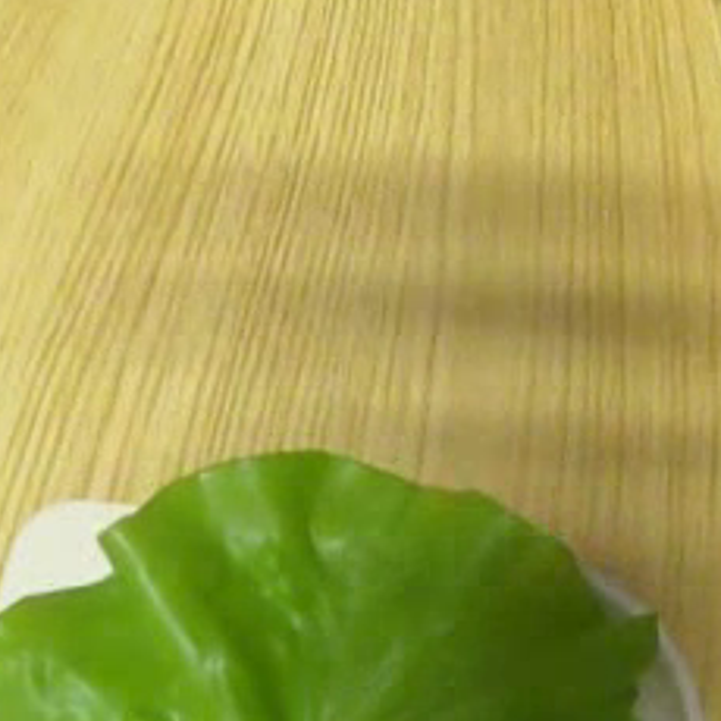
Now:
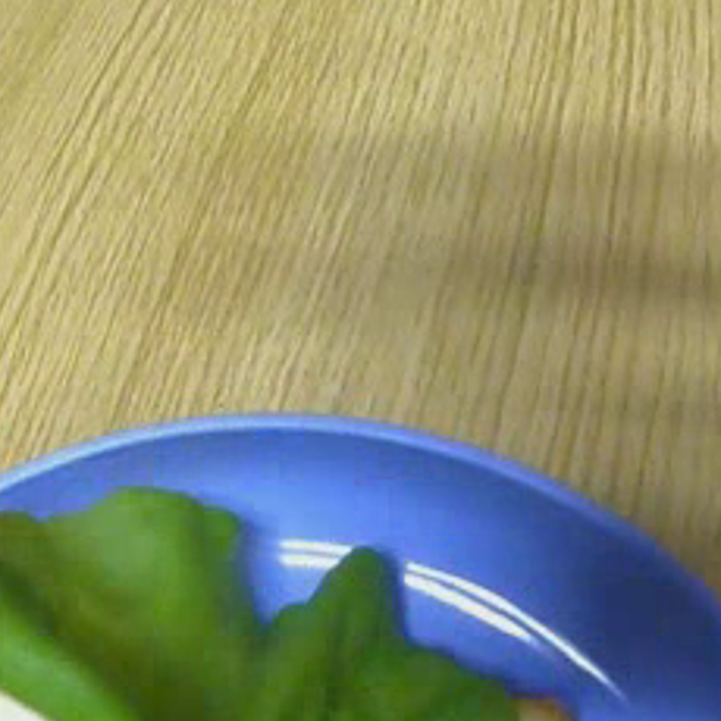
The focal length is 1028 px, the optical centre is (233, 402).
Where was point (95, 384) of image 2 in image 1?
out of view
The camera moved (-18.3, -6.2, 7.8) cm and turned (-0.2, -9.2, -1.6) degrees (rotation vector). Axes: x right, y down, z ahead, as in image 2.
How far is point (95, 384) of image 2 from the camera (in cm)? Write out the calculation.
Same point in image 1: out of view, so can't triangulate
Depth by eye ≈ 25.1 cm
